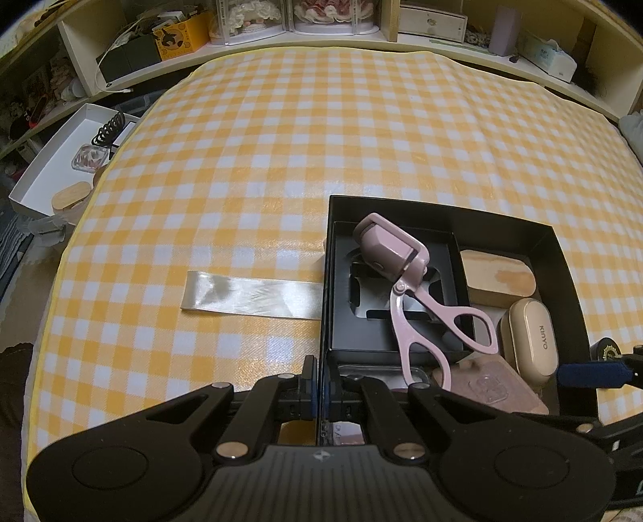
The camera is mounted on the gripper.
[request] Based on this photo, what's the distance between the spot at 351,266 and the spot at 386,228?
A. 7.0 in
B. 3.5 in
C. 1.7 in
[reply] C
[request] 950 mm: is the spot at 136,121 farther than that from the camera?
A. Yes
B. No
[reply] B
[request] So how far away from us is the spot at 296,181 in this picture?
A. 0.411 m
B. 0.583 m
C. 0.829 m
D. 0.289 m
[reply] D
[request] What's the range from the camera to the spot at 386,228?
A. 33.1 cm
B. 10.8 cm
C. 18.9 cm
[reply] C
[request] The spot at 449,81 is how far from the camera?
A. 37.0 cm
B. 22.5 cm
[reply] A
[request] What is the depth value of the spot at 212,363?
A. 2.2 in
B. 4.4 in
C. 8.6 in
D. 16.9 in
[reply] C
